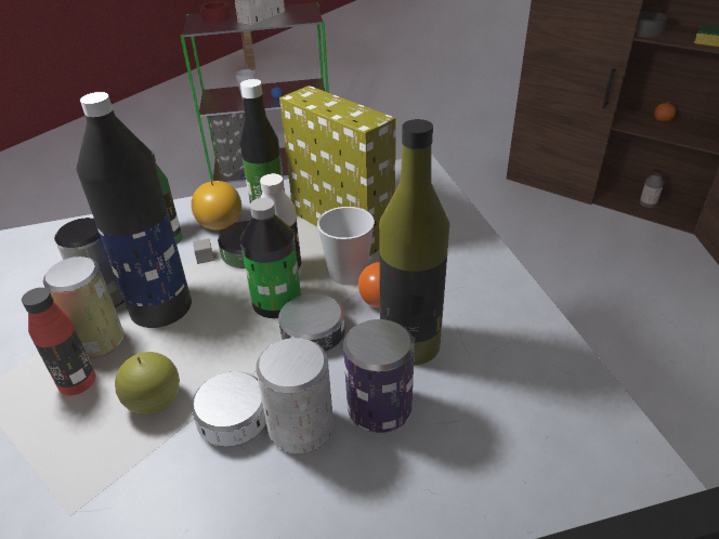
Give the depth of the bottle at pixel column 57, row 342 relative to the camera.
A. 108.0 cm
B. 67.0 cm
B
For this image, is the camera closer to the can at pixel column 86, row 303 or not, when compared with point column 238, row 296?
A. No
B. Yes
B
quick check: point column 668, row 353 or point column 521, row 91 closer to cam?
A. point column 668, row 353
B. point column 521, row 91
A
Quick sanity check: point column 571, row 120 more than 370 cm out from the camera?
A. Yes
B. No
B
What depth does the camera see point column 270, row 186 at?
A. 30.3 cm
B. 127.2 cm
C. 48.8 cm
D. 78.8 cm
D
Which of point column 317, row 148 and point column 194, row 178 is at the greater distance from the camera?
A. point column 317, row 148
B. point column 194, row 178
B
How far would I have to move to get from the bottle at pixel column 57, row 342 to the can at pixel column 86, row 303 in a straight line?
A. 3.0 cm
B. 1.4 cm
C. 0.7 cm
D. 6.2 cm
D
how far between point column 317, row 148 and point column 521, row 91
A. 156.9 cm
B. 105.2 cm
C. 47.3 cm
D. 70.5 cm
A
